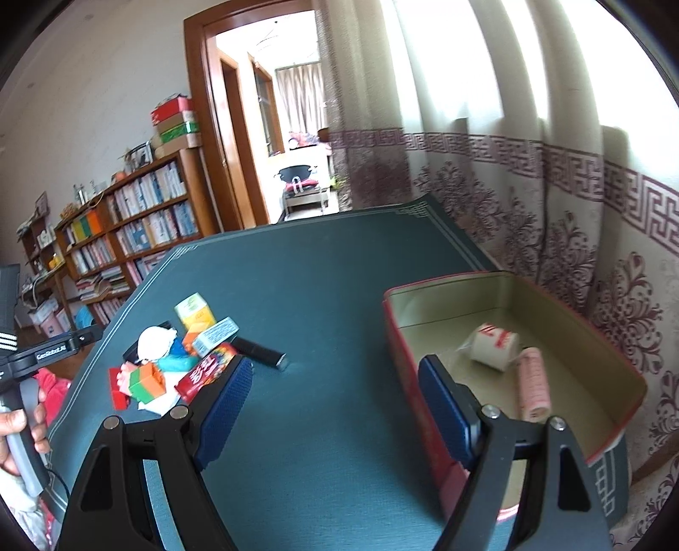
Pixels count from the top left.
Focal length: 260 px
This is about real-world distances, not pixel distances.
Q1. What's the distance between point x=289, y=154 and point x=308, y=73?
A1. 176.8 centimetres

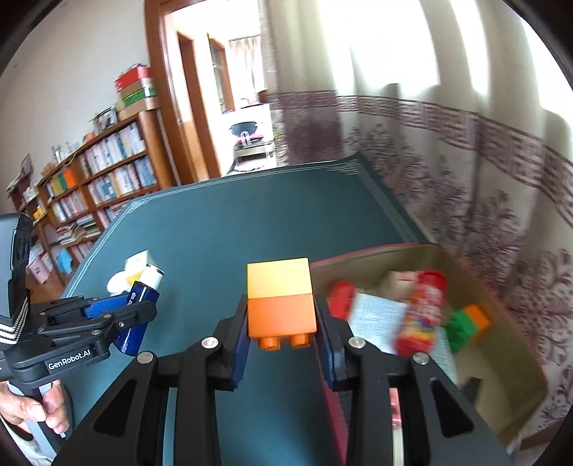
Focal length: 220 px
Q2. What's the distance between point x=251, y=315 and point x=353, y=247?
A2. 25.9 centimetres

